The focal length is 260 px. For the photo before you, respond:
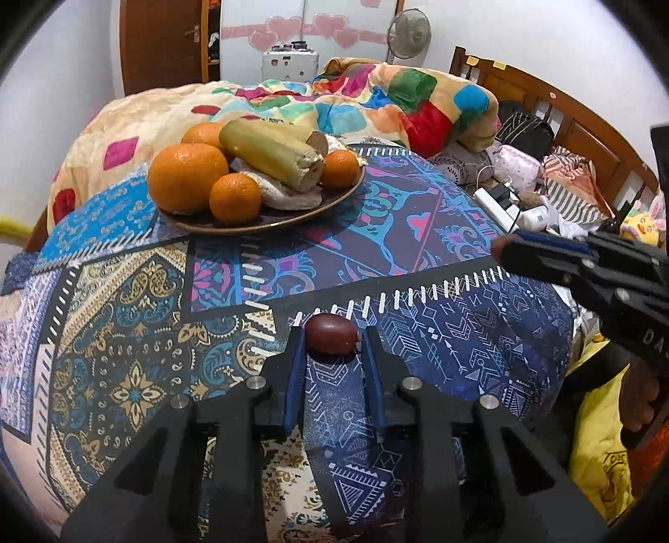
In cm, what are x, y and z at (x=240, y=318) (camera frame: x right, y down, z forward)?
(-5.3, 2.7, 13.5)

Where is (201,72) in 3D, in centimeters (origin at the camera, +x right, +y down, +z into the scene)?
(-97.4, -143.6, 126.8)

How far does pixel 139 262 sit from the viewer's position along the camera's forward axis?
156mm

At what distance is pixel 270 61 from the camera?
1.194 metres

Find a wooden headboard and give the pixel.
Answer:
(544,109)

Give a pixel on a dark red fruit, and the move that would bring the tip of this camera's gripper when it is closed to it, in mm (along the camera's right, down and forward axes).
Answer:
(330,334), offset (-2, -5, -14)

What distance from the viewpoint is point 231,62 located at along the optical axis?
4.292 feet

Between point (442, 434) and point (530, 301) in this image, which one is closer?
point (442, 434)

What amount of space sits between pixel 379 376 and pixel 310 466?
52 mm

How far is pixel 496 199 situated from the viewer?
0.572 meters

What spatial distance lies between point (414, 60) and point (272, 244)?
6.769 ft

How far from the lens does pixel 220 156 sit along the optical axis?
0.167 meters

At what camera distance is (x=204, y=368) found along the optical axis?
113 mm

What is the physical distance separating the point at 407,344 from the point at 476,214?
17.0 centimetres

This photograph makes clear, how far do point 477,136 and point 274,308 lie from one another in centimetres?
76.2

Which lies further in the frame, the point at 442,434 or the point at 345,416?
the point at 345,416

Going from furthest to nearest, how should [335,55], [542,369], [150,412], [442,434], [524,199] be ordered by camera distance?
[335,55] > [524,199] > [542,369] > [150,412] > [442,434]

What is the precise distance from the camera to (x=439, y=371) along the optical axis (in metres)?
0.120

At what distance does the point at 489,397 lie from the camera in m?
0.065

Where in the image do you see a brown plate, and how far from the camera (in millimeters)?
(335, 201), 175 millimeters
